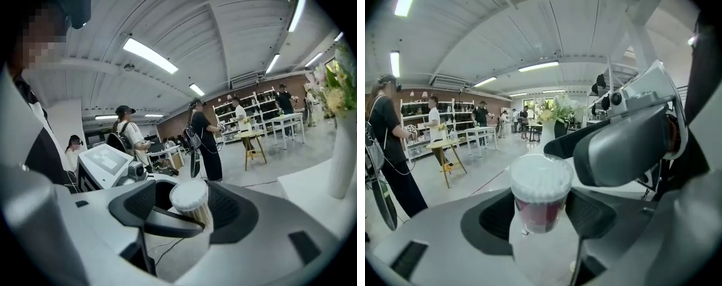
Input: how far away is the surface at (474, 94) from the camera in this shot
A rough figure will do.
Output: The depth is 353cm.
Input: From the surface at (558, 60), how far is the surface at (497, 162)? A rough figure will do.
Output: Around 323cm, point to point.
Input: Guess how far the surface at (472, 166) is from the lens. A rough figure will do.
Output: The depth is 172cm.
